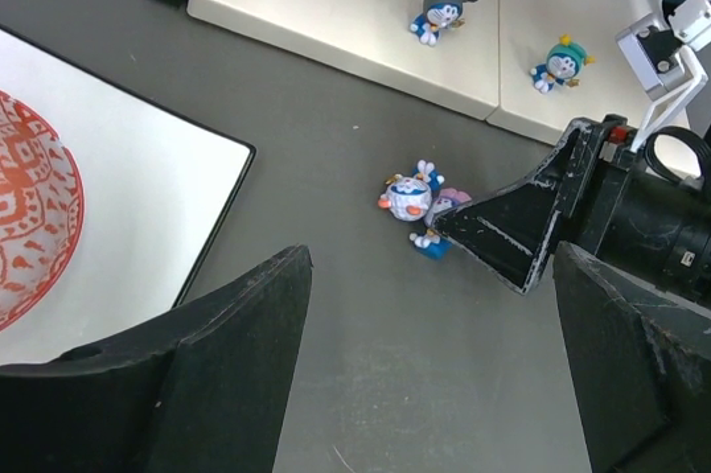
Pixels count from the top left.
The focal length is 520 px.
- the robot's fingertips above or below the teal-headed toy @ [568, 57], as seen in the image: Below.
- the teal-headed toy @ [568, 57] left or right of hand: Right.
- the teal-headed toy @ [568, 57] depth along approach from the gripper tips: 26.3 centimetres.
